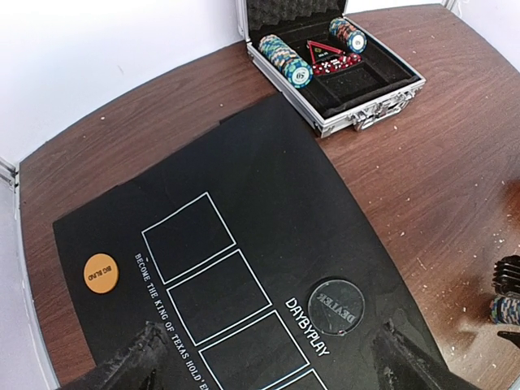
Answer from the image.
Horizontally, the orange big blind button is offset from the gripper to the left.
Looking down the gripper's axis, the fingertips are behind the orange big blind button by 157 mm.
